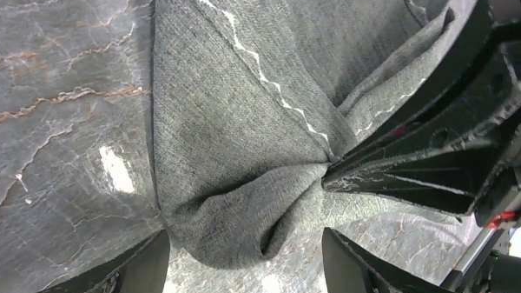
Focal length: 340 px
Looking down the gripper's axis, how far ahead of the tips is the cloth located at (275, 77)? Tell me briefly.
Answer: The cloth located at (275, 77) is 88 mm ahead.
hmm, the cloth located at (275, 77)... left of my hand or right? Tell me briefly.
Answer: Right, I think.
